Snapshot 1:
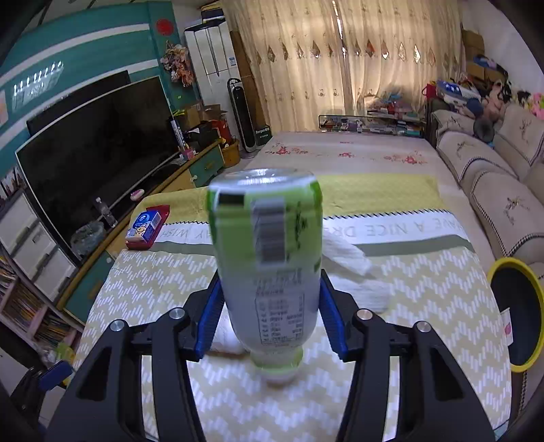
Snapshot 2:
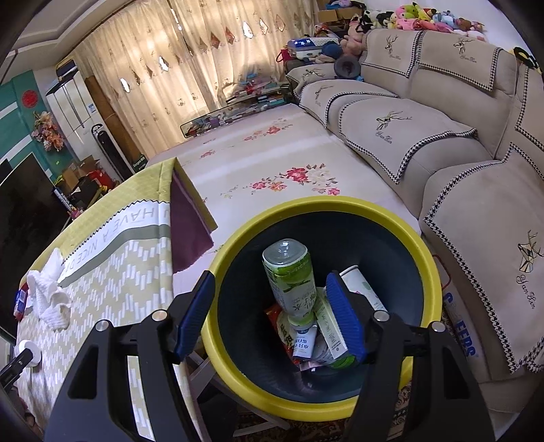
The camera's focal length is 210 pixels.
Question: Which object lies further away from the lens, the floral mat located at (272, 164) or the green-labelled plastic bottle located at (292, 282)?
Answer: The floral mat

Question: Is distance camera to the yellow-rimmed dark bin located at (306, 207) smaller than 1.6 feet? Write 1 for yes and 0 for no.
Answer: 1

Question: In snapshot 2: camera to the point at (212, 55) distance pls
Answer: Approx. 5.9 feet

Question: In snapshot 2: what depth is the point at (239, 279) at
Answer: Approx. 0.8 feet

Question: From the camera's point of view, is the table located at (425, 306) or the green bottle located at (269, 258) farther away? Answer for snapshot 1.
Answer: The table

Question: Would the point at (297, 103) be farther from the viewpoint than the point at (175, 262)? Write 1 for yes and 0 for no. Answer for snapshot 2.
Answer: 1

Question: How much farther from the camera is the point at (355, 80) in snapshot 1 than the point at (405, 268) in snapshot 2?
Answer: 5.8 feet

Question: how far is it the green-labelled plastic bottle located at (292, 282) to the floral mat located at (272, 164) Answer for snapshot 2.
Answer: Approx. 3.5 feet

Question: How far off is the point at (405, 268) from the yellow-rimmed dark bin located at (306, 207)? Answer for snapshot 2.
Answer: Approx. 0.4 feet

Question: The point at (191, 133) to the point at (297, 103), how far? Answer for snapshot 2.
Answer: Approx. 4.0 feet

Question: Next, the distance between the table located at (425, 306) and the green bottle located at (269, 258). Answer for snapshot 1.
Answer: Approx. 0.7 feet

